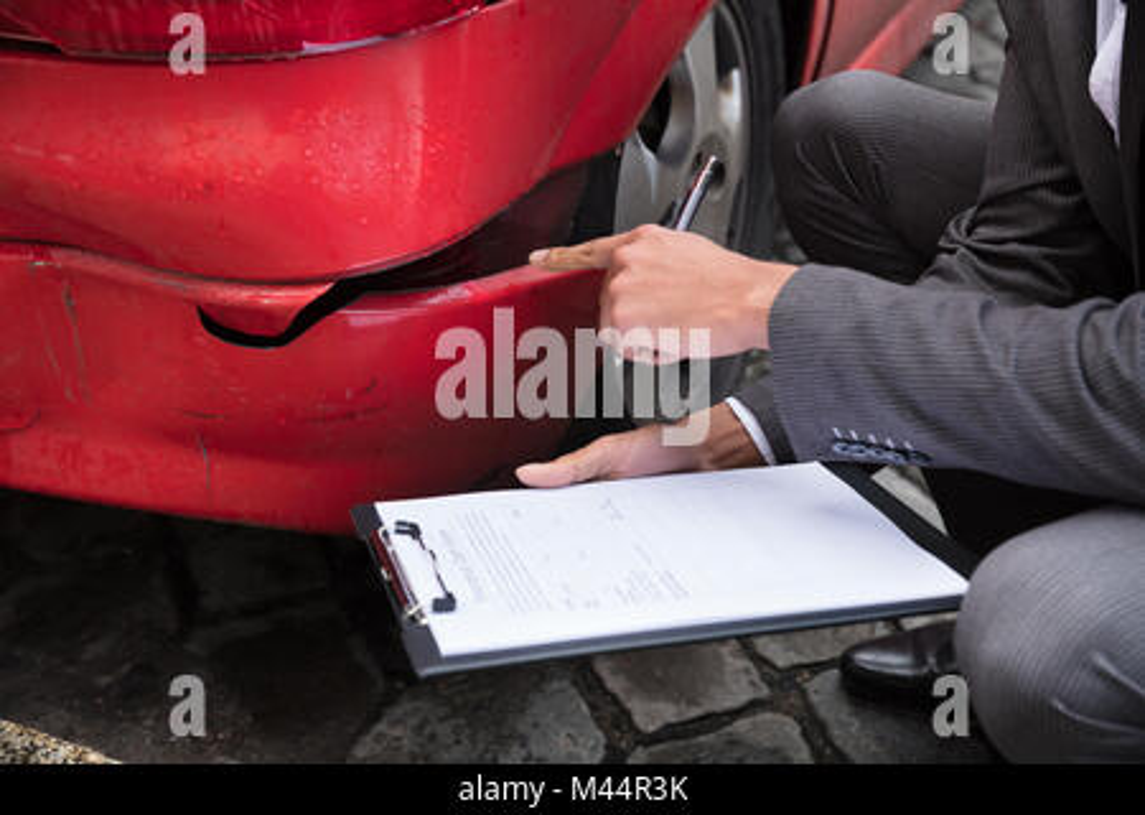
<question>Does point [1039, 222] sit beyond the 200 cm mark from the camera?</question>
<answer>Nope</answer>
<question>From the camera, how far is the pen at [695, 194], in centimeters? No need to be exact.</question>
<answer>113</answer>
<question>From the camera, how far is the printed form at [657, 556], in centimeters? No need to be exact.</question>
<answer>101</answer>
